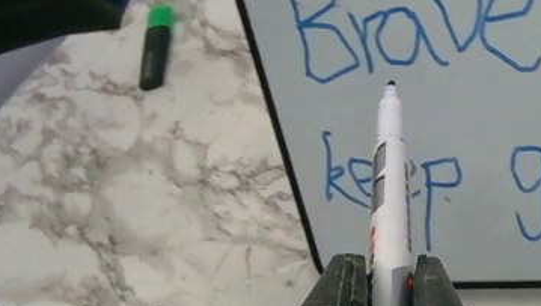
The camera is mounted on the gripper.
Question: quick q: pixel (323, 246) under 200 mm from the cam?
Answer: No.

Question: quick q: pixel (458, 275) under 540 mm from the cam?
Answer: Yes.

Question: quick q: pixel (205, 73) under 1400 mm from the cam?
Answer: Yes.

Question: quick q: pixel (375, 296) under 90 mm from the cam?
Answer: No.

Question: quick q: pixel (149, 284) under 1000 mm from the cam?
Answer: Yes.

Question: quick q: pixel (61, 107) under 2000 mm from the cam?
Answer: Yes.

